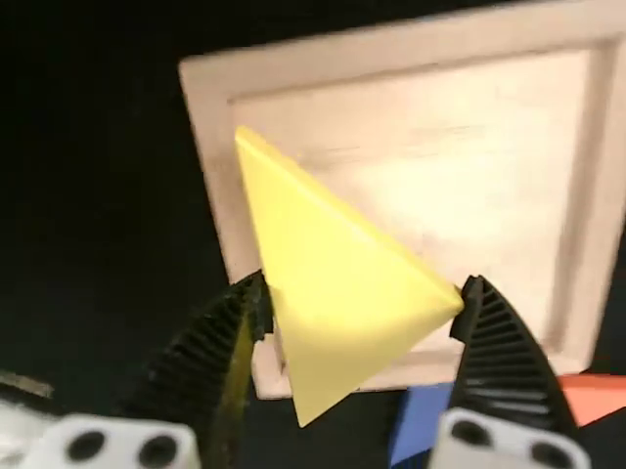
Say whether the yellow triangle seen at (336, 284) is located less than 18 cm from the camera that shot this. (Y/N)
Y
Given the spot at (483, 449) and the spot at (165, 252), return the one closer to the camera.
the spot at (483, 449)
How far off is the spot at (403, 417) from whoever took this picture? Roughly is fine.
approximately 18 cm
Find the distance between the square wooden tray seen at (210, 165) and the camera. Roughly is fine.
approximately 14 cm
